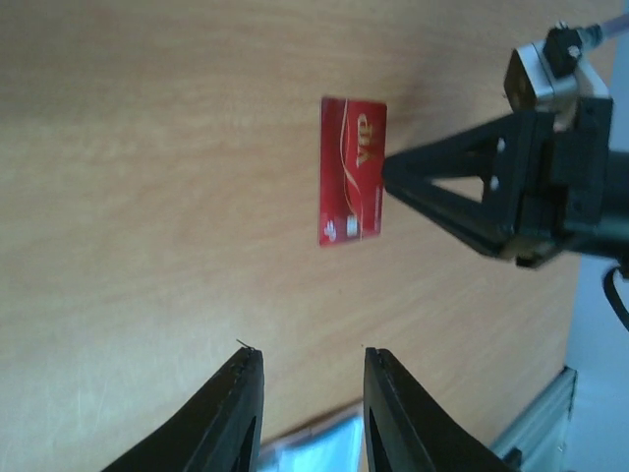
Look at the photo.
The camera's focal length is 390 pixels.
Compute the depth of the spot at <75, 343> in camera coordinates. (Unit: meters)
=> about 0.155m
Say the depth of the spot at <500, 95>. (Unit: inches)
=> about 12.8in
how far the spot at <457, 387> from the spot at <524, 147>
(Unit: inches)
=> about 11.1in
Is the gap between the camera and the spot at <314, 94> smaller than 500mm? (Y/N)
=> Y
